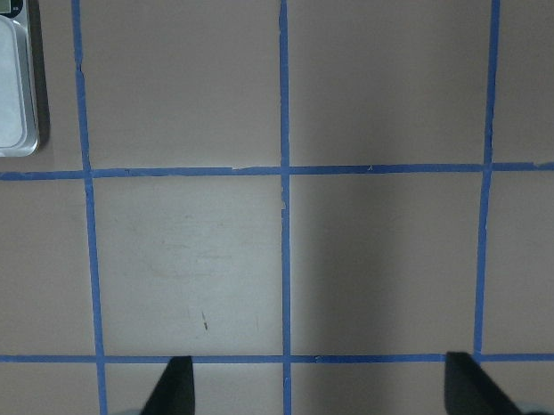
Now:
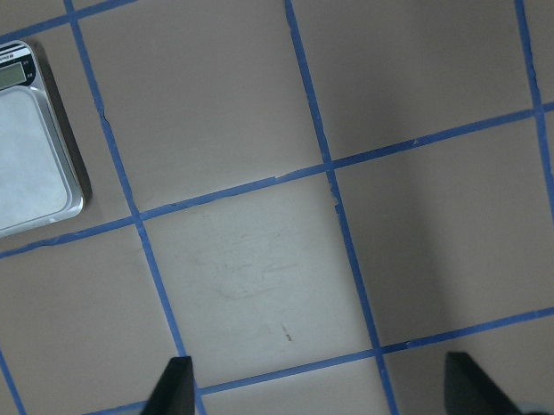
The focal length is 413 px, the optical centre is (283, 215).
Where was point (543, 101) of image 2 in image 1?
[493, 160]
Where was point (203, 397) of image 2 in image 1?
[106, 365]
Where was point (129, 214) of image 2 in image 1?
[81, 168]
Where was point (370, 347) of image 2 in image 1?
[280, 353]
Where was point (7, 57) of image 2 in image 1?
out of view
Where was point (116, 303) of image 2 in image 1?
[45, 252]
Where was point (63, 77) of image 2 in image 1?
[50, 19]
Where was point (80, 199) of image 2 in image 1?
[34, 141]
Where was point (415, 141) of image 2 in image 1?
[370, 167]
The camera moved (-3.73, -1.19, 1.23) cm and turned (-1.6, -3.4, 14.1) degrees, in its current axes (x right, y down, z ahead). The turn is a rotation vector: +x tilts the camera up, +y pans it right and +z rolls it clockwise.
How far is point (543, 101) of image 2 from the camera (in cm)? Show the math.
In image 1: (493, 160)
Lens distortion: small
Corrected for the turn = (493, 160) rotated by (1.6, 3.4, -14.1) degrees = (504, 92)
Shift in x = 504 - 543 = -39 px
Pixels from centre = 504 - 283 = 221 px
Depth = (focal length × move right - pixels from centre × move ahead) / shift = (413 × (-3.73) - 221 × 1.23) / (-39) = (-1540.49 - 271.83) / (-39) = -1812.32 / (-39) = 46.5 cm
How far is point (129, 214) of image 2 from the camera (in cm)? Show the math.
In image 1: (81, 168)
Lens distortion: small
Corrected for the turn = (81, 168) rotated by (1.6, 3.4, -14.1) degrees = (103, 204)
Shift in x = 103 - 129 = -26 px
Pixels from centre = 103 - 283 = -180 px
Depth = (focal length × move right - pixels from centre × move ahead) / shift = (413 × (-3.73) - (-180) × 1.23) / (-26) = (-1540.49 - (-221.4)) / (-26) = -1319.09 / (-26) = 50.7 cm
